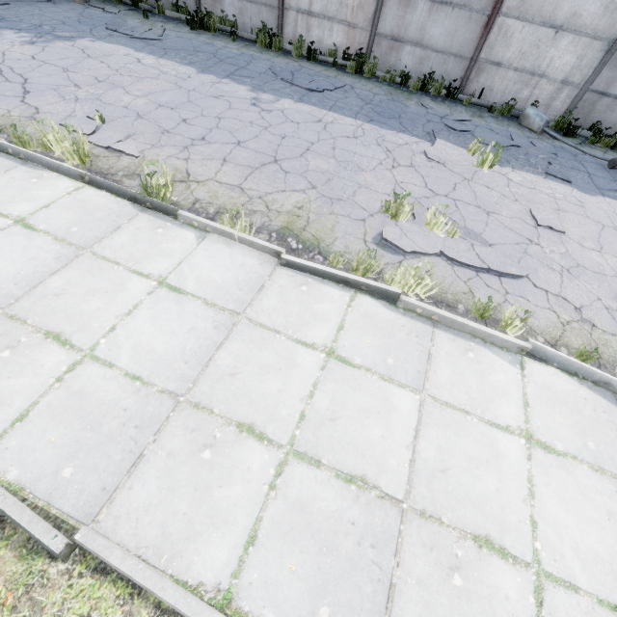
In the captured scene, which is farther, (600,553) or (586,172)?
(586,172)

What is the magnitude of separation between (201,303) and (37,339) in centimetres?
145

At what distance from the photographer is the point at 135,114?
5.79 m

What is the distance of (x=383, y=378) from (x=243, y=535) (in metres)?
1.74

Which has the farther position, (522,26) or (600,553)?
(522,26)

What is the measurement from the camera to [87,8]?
980 centimetres

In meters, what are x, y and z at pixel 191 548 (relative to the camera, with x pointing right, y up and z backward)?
(-0.78, -1.60, -2.06)

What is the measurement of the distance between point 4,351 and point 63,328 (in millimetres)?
447

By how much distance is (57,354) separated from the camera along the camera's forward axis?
275cm

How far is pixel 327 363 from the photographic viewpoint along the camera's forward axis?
307 centimetres

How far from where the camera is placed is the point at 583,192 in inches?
254

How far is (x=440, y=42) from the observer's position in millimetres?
8828

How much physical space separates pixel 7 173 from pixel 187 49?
7.01 meters

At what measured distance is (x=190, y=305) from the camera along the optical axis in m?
3.28

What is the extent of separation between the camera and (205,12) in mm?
10234

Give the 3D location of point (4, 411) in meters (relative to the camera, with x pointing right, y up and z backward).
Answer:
(-2.37, -0.80, -2.41)

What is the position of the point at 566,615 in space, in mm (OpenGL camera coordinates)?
(1768, -2105, -2115)

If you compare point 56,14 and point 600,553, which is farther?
point 56,14

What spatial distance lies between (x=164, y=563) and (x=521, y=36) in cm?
1259

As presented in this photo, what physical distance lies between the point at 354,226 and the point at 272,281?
5.54 feet

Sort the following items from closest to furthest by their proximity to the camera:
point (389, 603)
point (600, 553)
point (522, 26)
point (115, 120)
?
point (389, 603), point (600, 553), point (115, 120), point (522, 26)

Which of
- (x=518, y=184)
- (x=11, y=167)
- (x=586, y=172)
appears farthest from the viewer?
(x=586, y=172)

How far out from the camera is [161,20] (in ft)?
33.2
